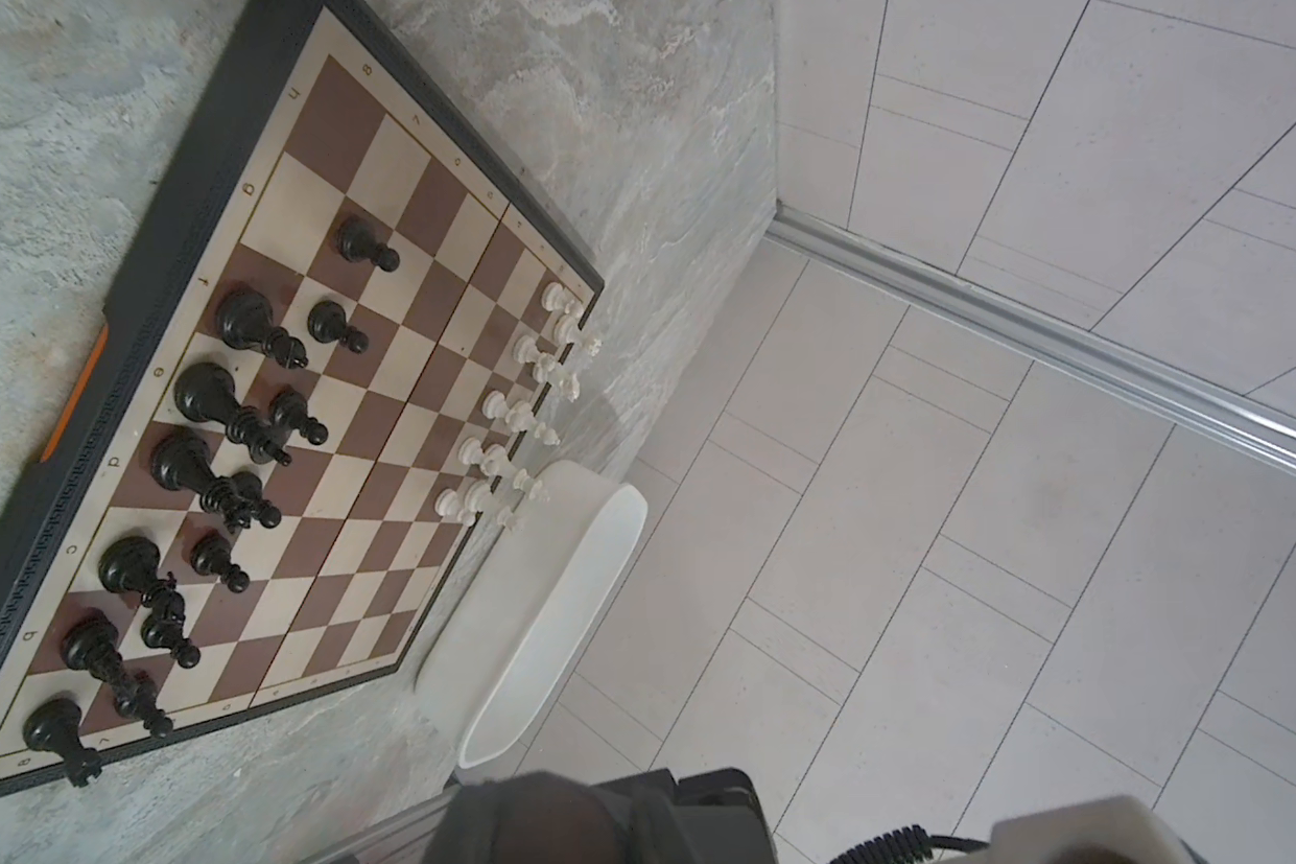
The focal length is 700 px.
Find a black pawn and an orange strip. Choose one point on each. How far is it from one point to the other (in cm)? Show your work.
Black pawn: at (55, 722), depth ≈ 24.7 cm
Orange strip: at (104, 326), depth ≈ 21.7 cm
Difference across the image ≈ 13.2 cm
Depth difference = 24.7 − 21.7 = 3.0 cm
Total distance = √(difference across the image² + depth difference²) = √(13.2² + 3.0²) = 13.5 cm
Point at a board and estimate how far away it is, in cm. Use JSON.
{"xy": [327, 138], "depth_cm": 23.9}
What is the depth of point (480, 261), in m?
0.342
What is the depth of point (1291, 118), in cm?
41.8
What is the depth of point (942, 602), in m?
0.720
